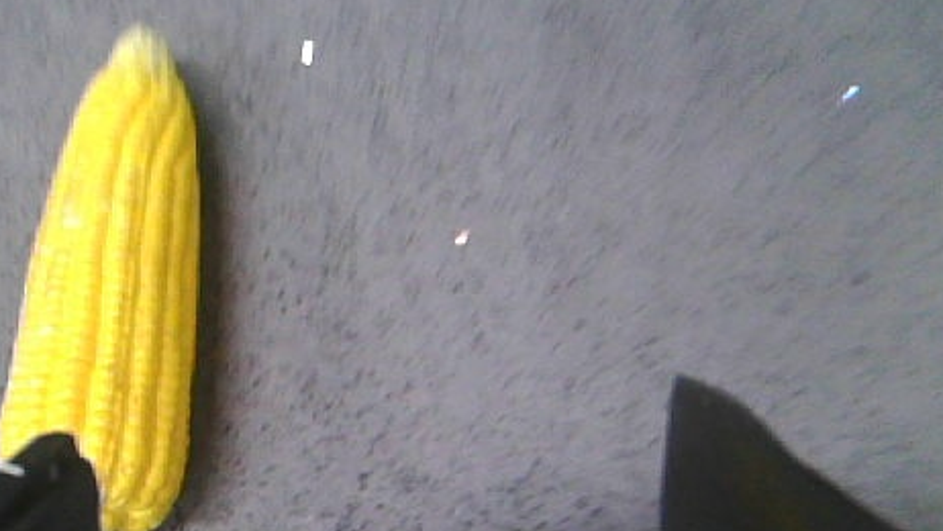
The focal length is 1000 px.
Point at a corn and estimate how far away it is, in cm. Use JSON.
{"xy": [109, 315], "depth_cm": 27.9}
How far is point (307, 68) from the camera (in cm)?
38.1
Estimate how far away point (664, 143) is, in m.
0.339
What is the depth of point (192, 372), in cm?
31.8
